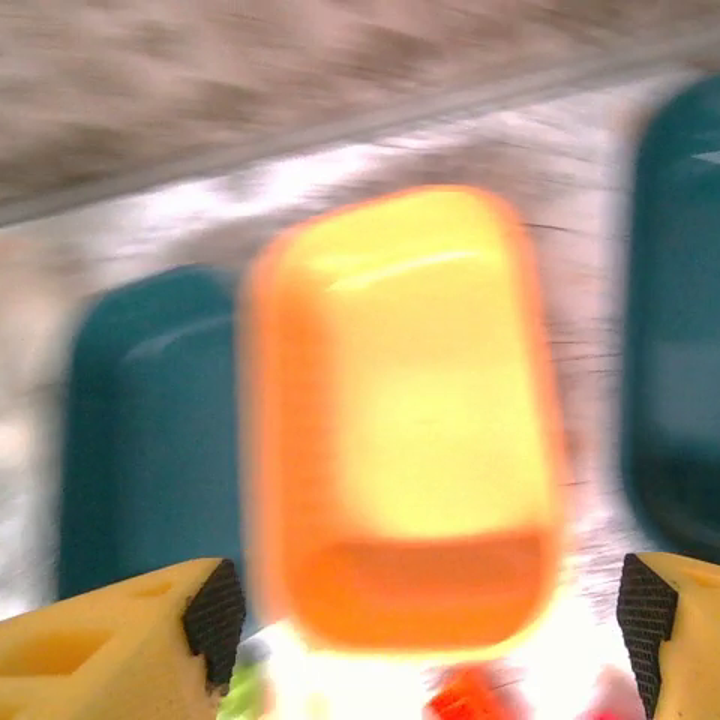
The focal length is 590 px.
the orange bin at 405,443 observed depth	36.7 cm
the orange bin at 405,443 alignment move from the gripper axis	left 1.1 cm and down 13.1 cm
